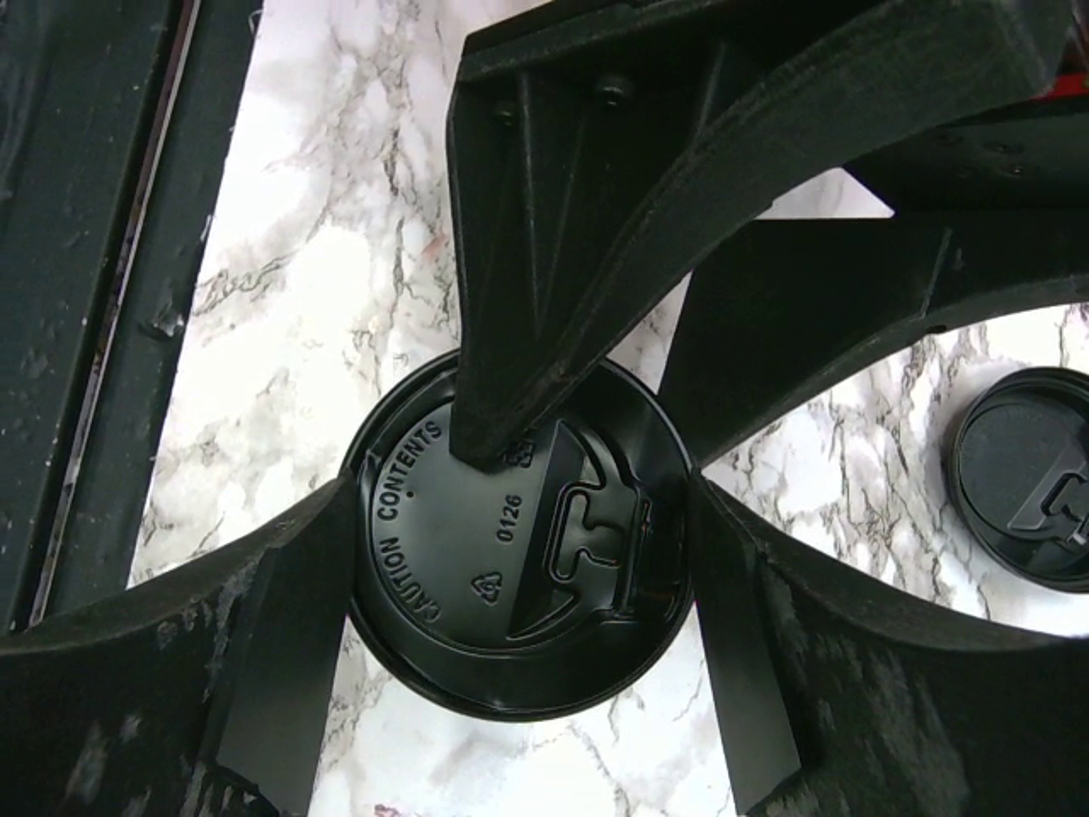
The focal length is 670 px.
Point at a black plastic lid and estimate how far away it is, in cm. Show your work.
Position in the image: (1018, 450)
Edges: (1016, 373), (1016, 572)
Apparent span = 572 − 373 = 199 px
True span ≈ 8.4 cm
Distance = focal length × true span ÷ apparent span = 670 × 8.4 ÷ 199 = 28.3 cm
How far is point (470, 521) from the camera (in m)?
0.15
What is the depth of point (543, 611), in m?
0.15
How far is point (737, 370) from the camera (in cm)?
17.5
